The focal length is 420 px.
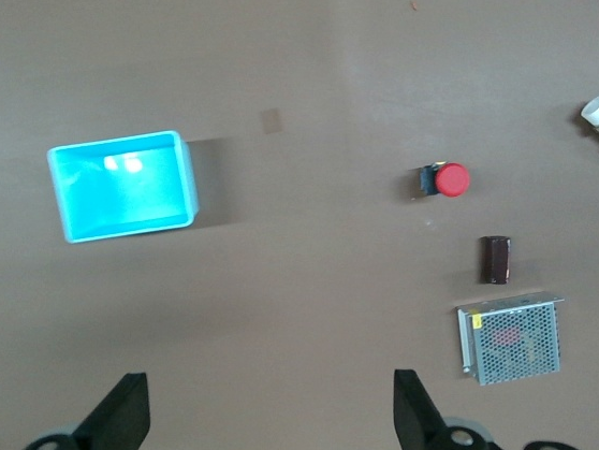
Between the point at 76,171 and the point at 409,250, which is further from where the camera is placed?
the point at 409,250

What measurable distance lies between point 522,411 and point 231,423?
0.41 meters

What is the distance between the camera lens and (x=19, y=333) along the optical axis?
21.69 inches

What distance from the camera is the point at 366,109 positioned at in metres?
0.53

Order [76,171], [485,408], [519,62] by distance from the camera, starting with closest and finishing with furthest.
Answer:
[76,171]
[519,62]
[485,408]

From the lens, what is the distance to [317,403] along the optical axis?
57.8 cm

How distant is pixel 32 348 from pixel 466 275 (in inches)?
23.35

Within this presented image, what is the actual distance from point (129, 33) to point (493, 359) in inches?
24.63

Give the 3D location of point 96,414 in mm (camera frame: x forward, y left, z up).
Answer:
(120, 59, -55)

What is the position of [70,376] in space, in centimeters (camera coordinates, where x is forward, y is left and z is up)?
(56.0, 31.1, -20.5)

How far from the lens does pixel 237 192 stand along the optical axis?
0.54 meters

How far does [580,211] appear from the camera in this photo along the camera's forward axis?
55.9 cm

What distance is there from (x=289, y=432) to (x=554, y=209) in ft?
1.56

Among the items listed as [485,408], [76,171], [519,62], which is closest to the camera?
[76,171]

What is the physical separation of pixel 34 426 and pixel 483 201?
26.88 inches

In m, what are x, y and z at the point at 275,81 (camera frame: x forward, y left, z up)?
(0.524, 0.031, 0.182)

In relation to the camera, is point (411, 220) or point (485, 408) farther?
point (485, 408)

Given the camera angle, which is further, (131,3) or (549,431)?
(549,431)

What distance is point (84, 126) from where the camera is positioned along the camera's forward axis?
52.2 centimetres

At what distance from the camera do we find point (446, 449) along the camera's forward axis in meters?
0.10

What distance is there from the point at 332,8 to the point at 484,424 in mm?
605

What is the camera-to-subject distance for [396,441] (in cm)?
58.9

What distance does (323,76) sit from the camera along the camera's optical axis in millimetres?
526
